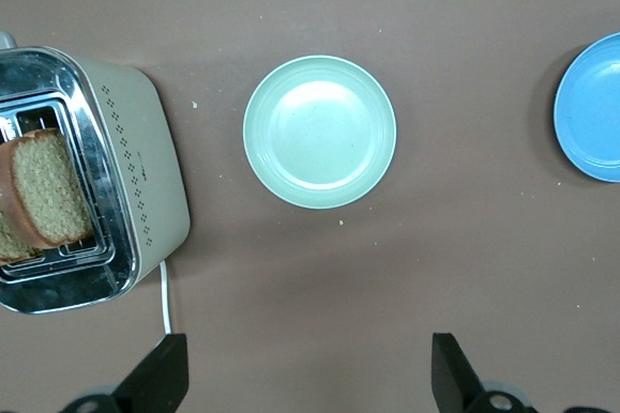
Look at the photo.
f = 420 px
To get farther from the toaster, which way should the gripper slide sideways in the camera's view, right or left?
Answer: Right
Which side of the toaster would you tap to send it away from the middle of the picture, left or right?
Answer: Right
